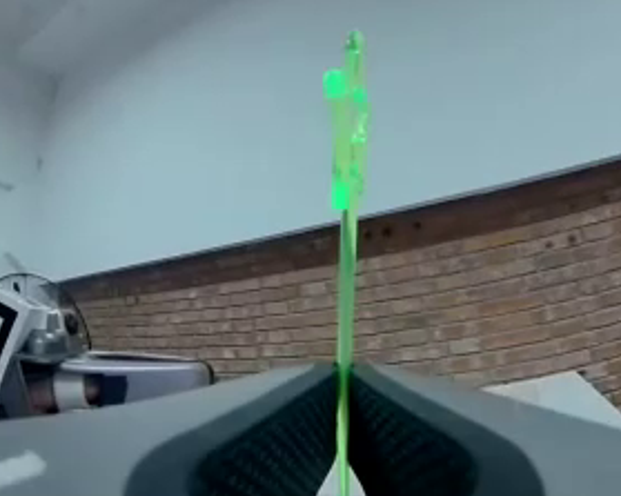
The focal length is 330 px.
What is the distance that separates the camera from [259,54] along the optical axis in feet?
4.70

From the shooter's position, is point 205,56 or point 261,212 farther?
point 205,56

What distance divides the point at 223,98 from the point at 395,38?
2.760 feet

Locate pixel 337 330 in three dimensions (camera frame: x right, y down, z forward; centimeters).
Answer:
(10.2, 32.8, 132.2)

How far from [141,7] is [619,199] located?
2.88m

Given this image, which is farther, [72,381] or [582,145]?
[582,145]

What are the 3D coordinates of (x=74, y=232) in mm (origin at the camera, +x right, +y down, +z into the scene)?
(-1522, -65, 1965)

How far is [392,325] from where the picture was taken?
1.23 meters

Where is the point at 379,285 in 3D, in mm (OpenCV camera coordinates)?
(260, 147, 1262)

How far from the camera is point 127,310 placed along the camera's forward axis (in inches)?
73.67

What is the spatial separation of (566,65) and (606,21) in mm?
291

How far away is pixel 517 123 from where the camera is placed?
37.34 inches

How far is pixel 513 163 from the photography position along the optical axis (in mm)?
952

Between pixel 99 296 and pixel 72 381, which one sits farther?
pixel 99 296

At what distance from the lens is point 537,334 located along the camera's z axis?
100.5 centimetres

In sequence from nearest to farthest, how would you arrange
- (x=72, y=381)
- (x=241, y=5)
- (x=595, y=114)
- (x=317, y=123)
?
(x=72, y=381) < (x=595, y=114) < (x=317, y=123) < (x=241, y=5)

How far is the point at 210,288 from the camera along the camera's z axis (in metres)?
1.61

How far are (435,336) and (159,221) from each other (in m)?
1.35

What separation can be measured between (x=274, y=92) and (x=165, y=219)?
79.8 centimetres

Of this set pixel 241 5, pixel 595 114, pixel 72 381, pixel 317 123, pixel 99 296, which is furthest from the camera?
pixel 99 296

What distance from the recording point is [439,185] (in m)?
1.05

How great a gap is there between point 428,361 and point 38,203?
2.86 meters

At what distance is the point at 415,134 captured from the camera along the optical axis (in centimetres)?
110.2
